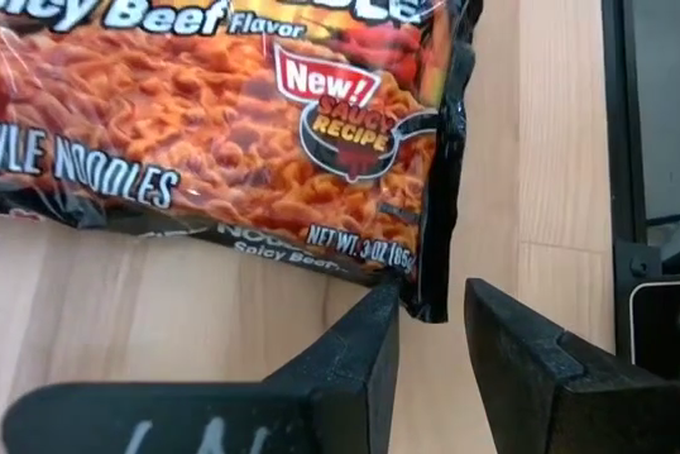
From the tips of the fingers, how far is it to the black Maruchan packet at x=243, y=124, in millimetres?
65 mm
